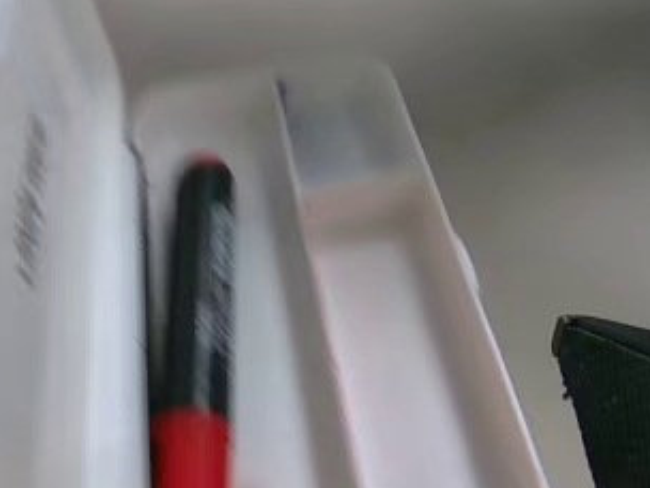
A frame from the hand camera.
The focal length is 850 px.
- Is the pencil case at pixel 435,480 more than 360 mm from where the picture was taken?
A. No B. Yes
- A
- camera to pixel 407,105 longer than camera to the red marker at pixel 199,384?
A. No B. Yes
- B
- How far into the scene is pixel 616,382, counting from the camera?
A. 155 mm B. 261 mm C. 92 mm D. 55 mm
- C
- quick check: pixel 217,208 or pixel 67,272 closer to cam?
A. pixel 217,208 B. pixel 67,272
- B
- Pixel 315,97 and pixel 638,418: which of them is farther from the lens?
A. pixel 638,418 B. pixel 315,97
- B
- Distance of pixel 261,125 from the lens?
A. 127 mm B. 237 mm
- B
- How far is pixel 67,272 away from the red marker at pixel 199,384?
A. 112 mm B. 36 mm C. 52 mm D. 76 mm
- B
